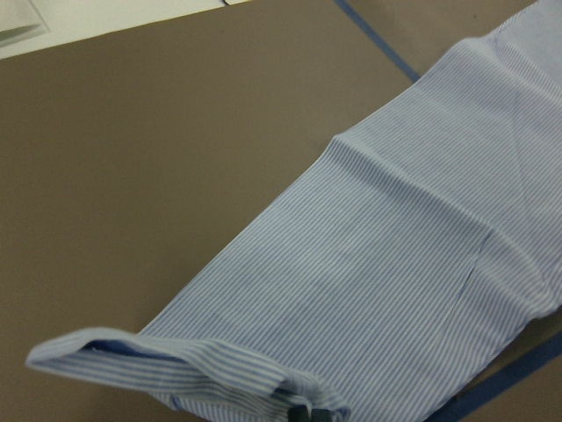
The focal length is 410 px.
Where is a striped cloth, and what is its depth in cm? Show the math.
Position in the image: (407, 257)
Opposite edges: (294, 182), (449, 397)
Apparent size = sqrt((449 - 294)^2 + (397 - 182)^2) = 265 px
Real size ≈ 16.6 cm
Distance from the camera = focal length * real size / apparent size = 410 * 16.6 / 265 = 25.7 cm
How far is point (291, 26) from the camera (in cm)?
40.6
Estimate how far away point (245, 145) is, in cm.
31.8
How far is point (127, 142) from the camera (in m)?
0.315
